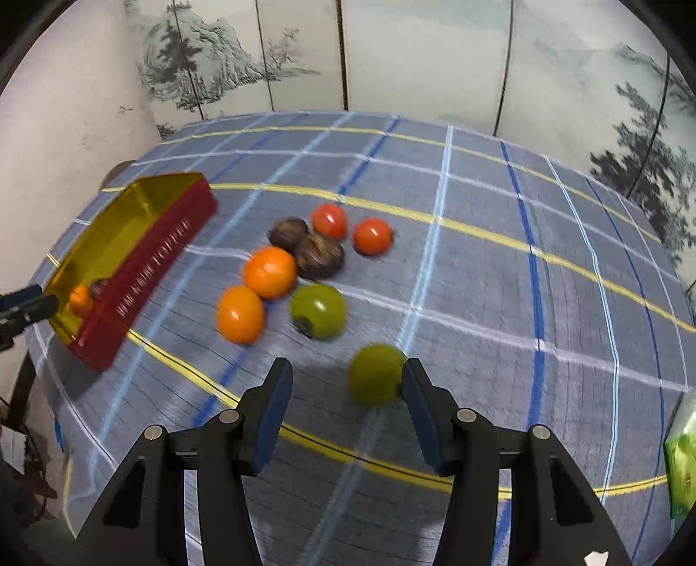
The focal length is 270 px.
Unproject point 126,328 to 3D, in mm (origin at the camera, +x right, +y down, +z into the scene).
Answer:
(-205, 31, 187)

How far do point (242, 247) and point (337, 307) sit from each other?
0.13 m

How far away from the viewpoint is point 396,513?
0.11m

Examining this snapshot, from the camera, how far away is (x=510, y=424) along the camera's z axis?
0.13 meters

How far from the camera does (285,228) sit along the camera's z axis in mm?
218

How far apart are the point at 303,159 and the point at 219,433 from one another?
359 millimetres

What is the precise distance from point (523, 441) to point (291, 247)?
0.20m

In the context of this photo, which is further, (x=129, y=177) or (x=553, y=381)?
(x=129, y=177)

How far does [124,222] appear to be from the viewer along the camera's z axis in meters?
0.29

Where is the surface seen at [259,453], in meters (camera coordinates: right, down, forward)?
(-0.026, 0.047, 0.066)

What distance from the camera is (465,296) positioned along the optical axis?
19.3cm

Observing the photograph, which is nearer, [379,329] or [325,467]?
[325,467]

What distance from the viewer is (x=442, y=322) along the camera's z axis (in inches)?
7.18

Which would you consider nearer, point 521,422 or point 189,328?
point 521,422

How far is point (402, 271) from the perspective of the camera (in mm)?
211

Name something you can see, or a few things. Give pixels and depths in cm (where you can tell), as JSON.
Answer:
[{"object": "green fruit", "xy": [318, 311], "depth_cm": 15.9}, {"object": "green packet", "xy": [680, 457]}]

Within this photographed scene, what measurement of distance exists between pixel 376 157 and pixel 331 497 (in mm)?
372

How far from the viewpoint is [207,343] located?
0.18 metres
